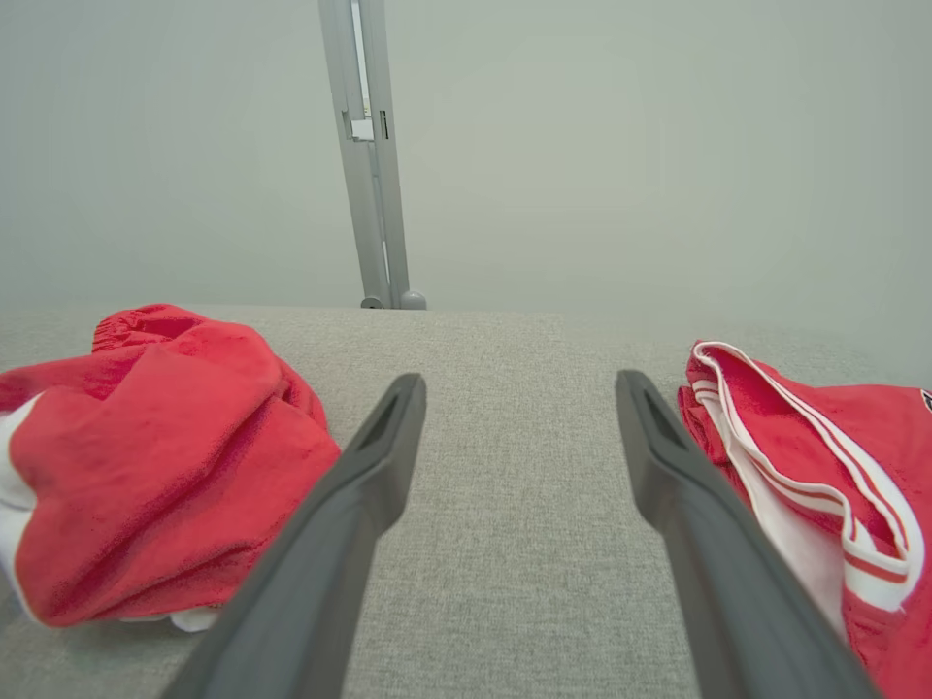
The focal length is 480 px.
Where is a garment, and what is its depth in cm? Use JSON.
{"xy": [147, 448], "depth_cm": 16.3}
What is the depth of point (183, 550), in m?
0.162
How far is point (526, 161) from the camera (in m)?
0.665
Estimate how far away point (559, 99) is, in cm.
62.5
